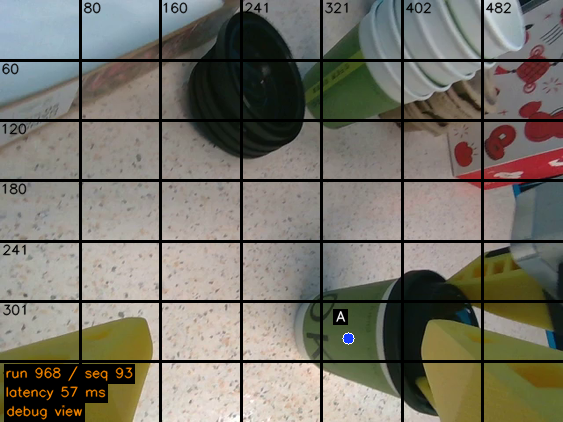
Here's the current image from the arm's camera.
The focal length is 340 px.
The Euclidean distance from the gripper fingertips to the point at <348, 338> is 156 millimetres.
